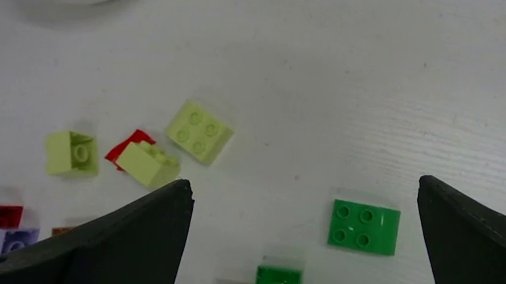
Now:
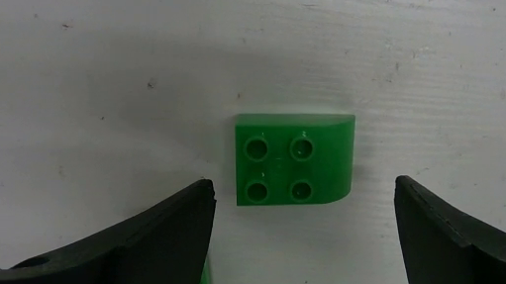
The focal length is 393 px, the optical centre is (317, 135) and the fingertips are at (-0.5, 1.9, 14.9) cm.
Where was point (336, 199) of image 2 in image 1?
[384, 254]
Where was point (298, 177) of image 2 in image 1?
[362, 232]
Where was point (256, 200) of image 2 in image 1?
[338, 240]
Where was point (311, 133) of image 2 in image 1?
[373, 209]
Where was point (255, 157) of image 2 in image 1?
[342, 216]
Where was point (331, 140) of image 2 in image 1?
[383, 216]
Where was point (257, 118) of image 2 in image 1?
[347, 201]
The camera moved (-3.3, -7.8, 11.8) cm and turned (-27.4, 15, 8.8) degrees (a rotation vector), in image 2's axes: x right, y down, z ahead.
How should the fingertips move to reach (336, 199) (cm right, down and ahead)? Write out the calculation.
In image 1: (384, 254)
Lens distortion: small
Without the rotation = (384, 254) rotated by (27.4, -15, -8.8) degrees = (281, 58)
Parallax in y = 58 - 199 = -141 px
Pixels from centre = 58 - 135 = -77 px
Depth = (focal length * move down - pixels from centre * move ahead) / parallax = (393 * (-7.8) - (-77) * 11.8) / (-141) = (-3065.4 - (-908.6)) / (-141) = -2156.8 / (-141) = 15.3 cm
Right of the camera = (x - centre x) * depth / focal length = (336 - 317) * 15.3 / 393 = 0.7 cm
Down from the camera = (y - centre y) * depth / focal length = (199 - 135) * 15.3 / 393 = 2.5 cm
Offset = (right, down, depth) - fingertips = (0.7, 2.5, 15.3) - (-0.5, 1.9, 14.9) = (1.2, 0.6, 0.4) cm
Between the fingers? yes
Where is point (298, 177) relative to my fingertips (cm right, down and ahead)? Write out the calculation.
In image 1: (362, 232)
Lens distortion: small
Without the rotation = (362, 232) rotated by (27.4, -15, -8.8) degrees = (256, 40)
Parallax in y = 40 - 177 = -137 px
Pixels from centre = 40 - 135 = -95 px
Depth = (focal length * move down - pixels from centre * move ahead) / parallax = (393 * (-7.8) - (-95) * 11.8) / (-137) = (-3065.4 - (-1121)) / (-137) = -1944.4 / (-137) = 14.2 cm
Right of the camera = (x - centre x) * depth / focal length = (298 - 317) * 14.2 / 393 = -0.7 cm
Down from the camera = (y - centre y) * depth / focal length = (177 - 135) * 14.2 / 393 = 1.5 cm
Offset = (right, down, depth) - fingertips = (-0.7, 1.5, 14.2) - (-0.5, 1.9, 14.9) = (-0.2, -0.4, -0.7) cm
Between the fingers? yes
